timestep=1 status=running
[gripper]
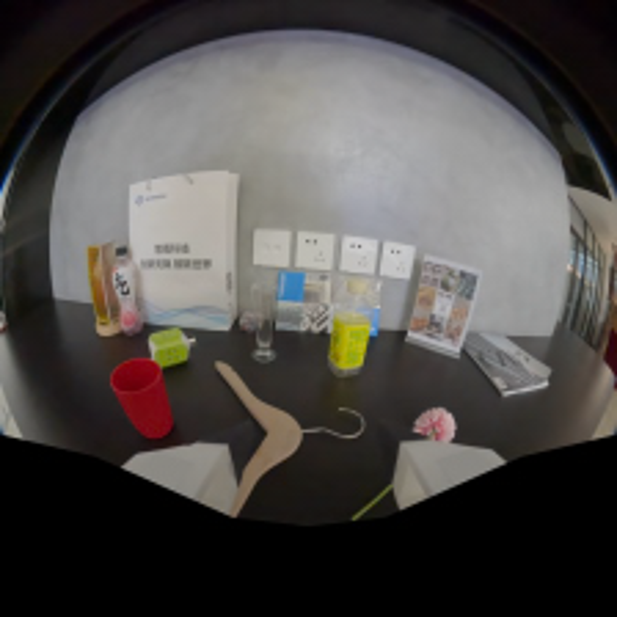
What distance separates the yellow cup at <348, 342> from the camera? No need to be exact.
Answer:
0.39 m
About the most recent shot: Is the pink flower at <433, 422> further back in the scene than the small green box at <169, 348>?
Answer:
No
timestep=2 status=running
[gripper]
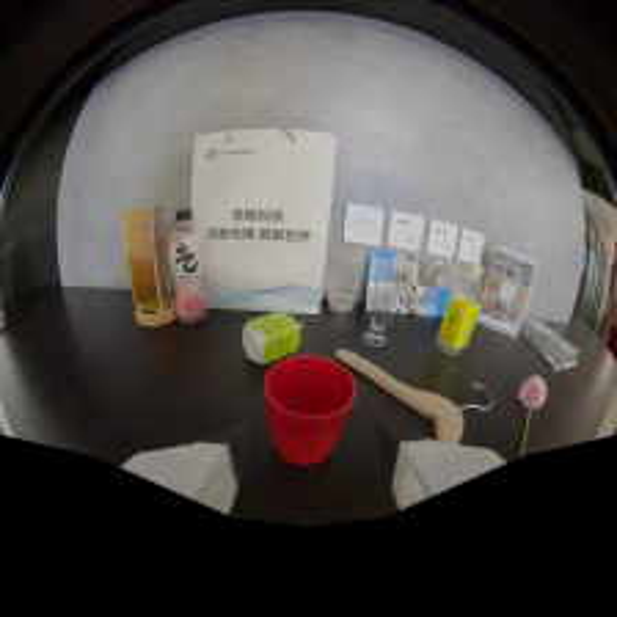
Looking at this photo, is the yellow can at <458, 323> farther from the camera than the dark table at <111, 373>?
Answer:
Yes
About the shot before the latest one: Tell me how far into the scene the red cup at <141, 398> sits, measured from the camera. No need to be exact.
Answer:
0.20 m
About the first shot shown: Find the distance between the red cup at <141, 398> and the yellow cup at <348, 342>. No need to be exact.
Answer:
0.31 m
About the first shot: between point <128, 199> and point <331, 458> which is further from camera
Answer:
Point <128, 199>
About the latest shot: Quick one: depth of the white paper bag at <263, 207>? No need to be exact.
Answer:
0.39 m
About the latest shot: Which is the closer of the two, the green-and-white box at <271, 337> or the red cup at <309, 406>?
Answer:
The red cup
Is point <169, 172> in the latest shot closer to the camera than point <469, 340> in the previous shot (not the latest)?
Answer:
Yes
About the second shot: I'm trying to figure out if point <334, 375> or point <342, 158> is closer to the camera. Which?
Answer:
Point <334, 375>
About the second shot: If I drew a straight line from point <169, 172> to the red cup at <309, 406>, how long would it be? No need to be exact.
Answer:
0.57 m
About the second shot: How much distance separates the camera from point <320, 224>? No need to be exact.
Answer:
0.41 m
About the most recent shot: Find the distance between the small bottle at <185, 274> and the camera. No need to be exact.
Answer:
0.37 m
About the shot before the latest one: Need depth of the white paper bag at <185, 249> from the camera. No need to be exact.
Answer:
0.45 m
